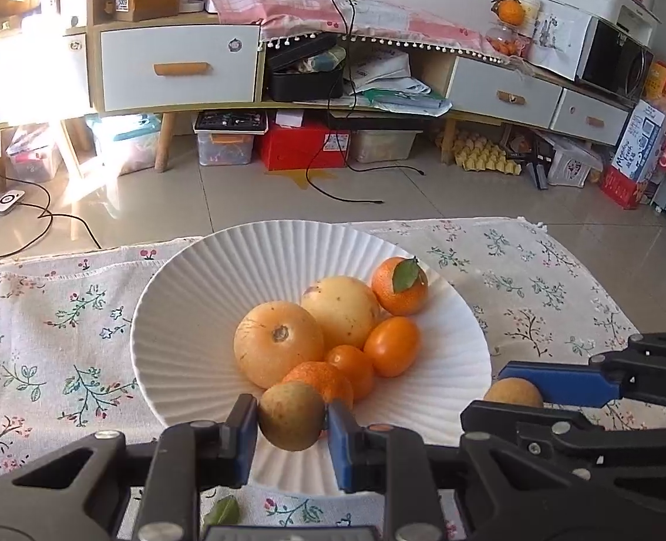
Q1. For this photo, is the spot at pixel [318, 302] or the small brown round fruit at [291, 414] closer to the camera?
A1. Out of the spot at pixel [318, 302] and the small brown round fruit at [291, 414], closest to the camera is the small brown round fruit at [291, 414].

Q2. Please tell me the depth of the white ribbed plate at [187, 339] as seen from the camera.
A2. Relative to the camera, the white ribbed plate at [187, 339] sits at a depth of 23.9 cm.

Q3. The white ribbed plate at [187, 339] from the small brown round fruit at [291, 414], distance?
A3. The vector from the white ribbed plate at [187, 339] to the small brown round fruit at [291, 414] has a length of 12.0 cm.

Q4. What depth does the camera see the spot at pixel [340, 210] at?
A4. The z-distance from the camera to the spot at pixel [340, 210] is 105.1 cm.

